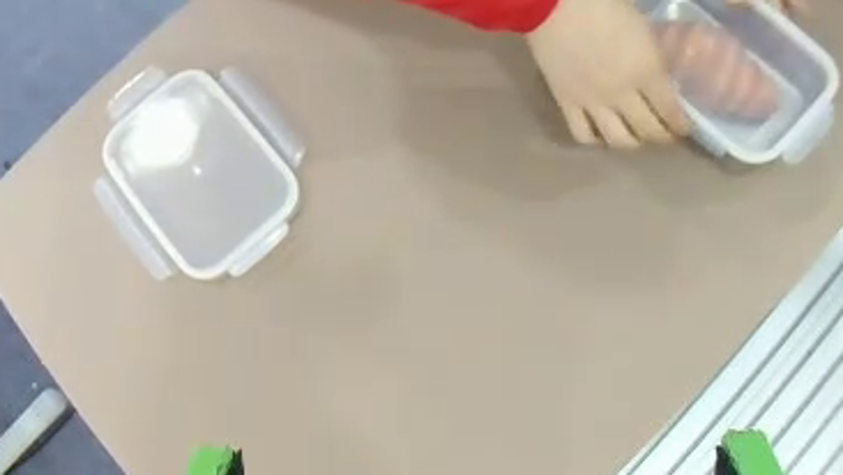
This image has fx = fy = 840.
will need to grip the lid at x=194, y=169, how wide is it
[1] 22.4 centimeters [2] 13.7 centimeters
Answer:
[2] 13.7 centimeters
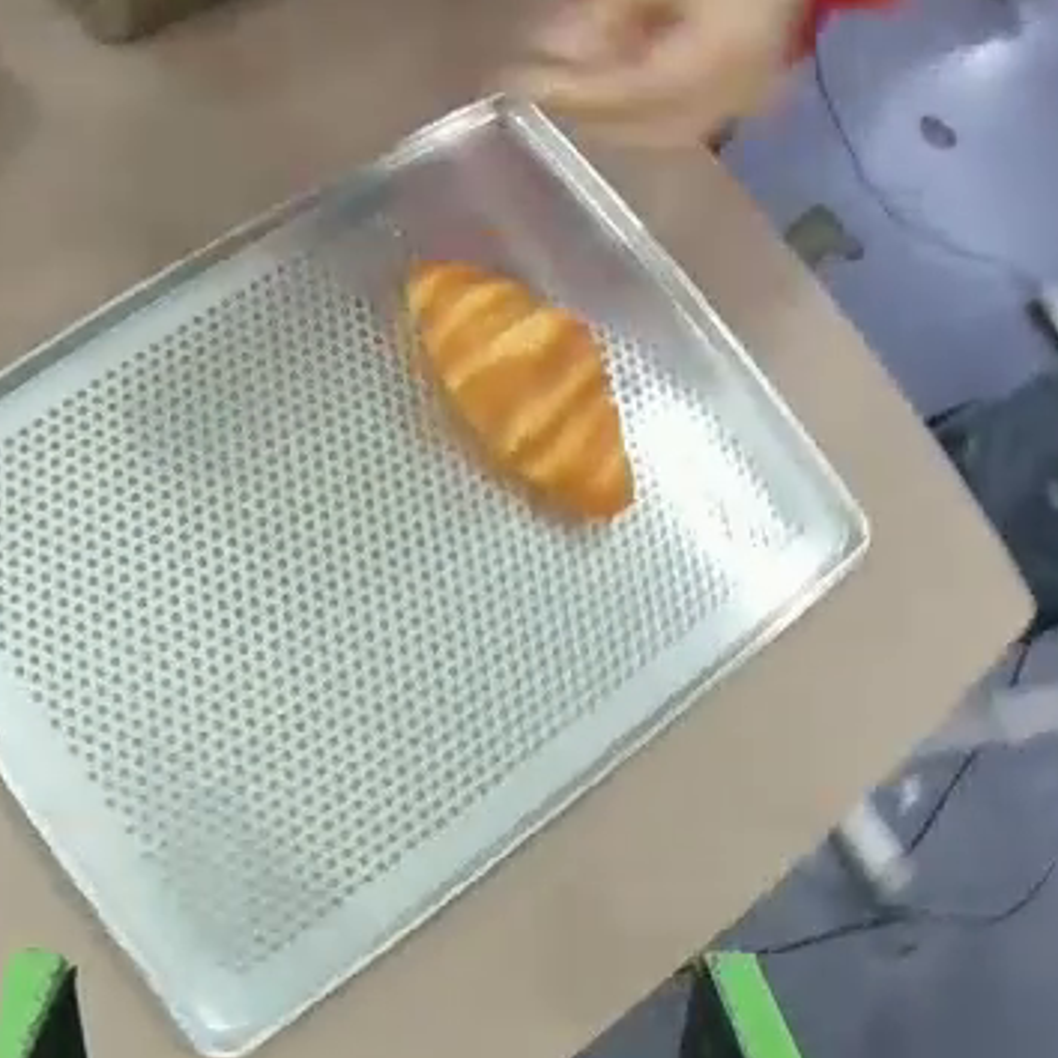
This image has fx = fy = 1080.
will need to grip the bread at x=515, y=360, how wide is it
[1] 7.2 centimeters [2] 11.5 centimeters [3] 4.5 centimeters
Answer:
[1] 7.2 centimeters
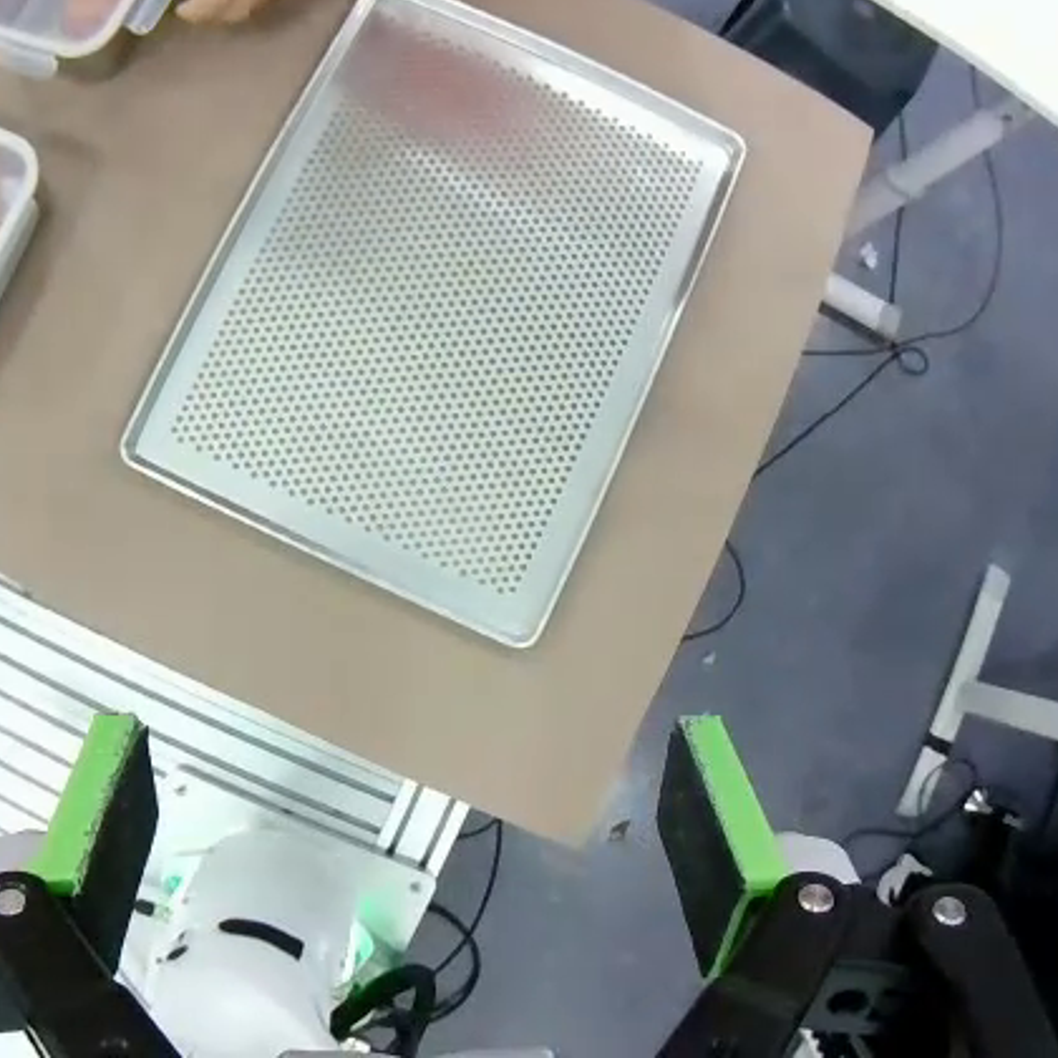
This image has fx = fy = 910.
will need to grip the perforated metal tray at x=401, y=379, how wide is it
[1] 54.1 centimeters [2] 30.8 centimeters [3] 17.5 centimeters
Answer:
[2] 30.8 centimeters
